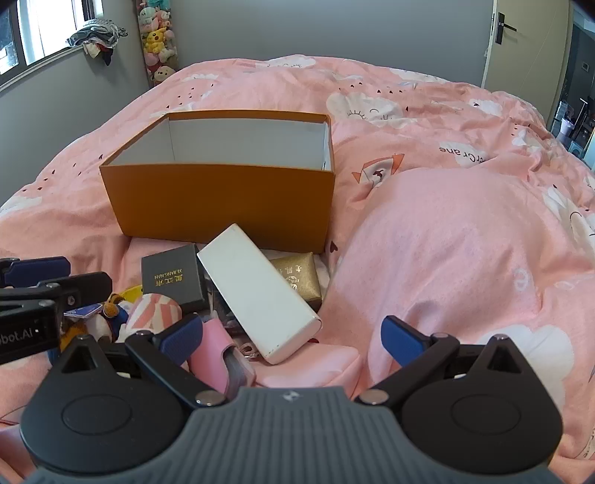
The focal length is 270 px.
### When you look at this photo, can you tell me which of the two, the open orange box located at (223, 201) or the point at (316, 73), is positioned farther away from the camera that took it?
point at (316, 73)

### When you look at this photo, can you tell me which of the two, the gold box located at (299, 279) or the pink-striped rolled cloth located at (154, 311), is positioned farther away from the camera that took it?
gold box

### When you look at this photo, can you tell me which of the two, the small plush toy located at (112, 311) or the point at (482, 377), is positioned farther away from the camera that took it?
small plush toy located at (112, 311)

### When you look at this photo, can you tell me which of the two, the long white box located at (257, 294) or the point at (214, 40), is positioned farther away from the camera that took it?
point at (214, 40)

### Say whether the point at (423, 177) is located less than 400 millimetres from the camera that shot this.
yes

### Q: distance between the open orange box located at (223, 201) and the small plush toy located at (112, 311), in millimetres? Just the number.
173

